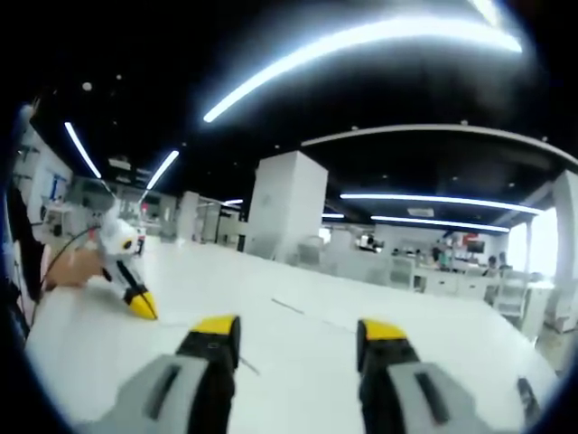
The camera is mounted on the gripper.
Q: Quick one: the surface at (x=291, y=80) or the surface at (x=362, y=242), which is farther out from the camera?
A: the surface at (x=362, y=242)
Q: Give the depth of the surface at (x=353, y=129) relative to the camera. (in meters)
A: 2.39 meters
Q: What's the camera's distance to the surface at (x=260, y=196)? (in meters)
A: 3.65 meters
